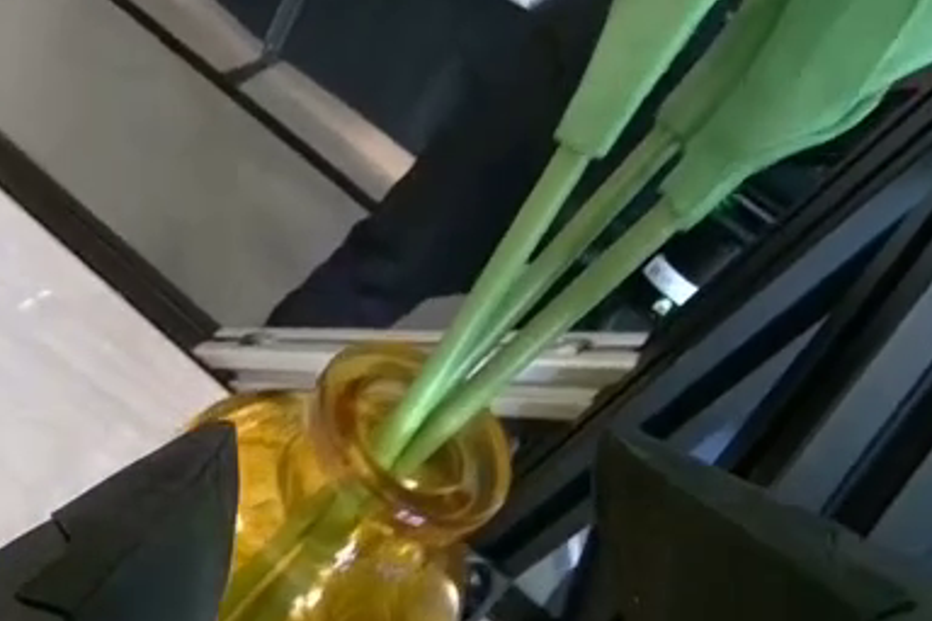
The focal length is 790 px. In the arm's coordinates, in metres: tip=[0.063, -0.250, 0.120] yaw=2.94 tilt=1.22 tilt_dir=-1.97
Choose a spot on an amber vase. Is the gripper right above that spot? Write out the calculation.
Amber vase: at (353, 527)
Going straight down, the gripper lands at: (397, 499)
Gap right in the picture ≈ -0.004 m
Gap up in the picture ≈ -0.003 m
Picture right, in the arm's axes = (cos(yaw), sin(yaw)) = (cos(2.94), sin(2.94)) = (-0.980, 0.200)
Picture up, in the arm's axes = (-sin(yaw), cos(yaw)) = (-0.200, -0.980)
Move = gap right × picture right + gap up × picture up = -0.004 × (-0.980, 0.200) + (-0.003) × (-0.200, -0.980) = (0.005, 0.002) m
Target = tip + move = (0.063, -0.250) + (0.005, 0.002) = (0.068, -0.248) m
Length of the move = √(0.005² + 0.002²) = 0.005 m
Lined up (within 0.02 m)? 0.005 < 0.02, so yes
